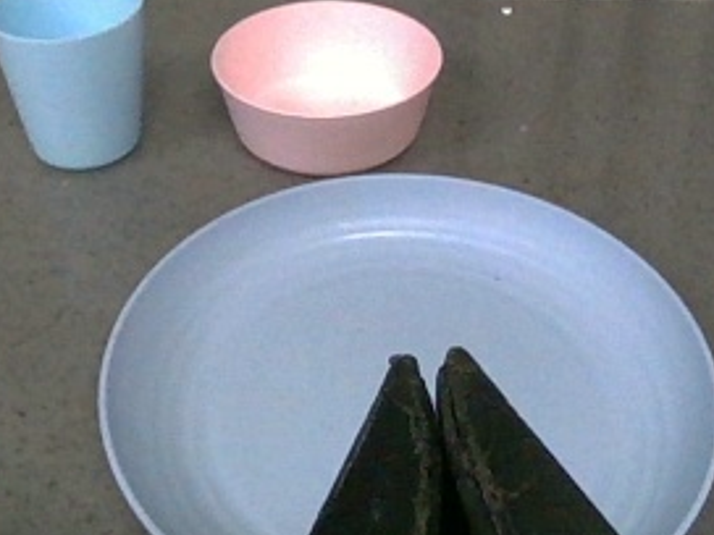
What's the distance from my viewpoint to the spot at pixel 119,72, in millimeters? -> The spot at pixel 119,72 sits about 509 millimeters away.
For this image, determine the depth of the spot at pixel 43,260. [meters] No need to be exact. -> The spot at pixel 43,260 sits about 0.48 meters away.
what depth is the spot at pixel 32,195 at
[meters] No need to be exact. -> It's 0.52 meters away.
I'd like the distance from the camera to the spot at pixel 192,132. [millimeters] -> That's 570 millimeters.
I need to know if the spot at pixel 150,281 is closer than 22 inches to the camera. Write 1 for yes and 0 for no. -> 1
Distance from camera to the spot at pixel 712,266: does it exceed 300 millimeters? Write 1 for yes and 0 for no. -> 1
